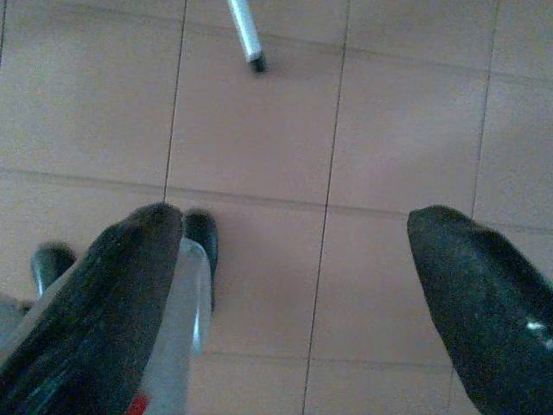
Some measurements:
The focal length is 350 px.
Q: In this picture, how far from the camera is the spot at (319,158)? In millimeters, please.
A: 658
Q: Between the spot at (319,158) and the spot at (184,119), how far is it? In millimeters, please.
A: 256
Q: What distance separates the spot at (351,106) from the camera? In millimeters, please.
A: 660
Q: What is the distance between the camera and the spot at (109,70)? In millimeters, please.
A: 619
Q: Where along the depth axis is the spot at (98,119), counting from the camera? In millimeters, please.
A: 619
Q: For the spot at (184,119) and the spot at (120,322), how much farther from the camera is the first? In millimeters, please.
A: 567
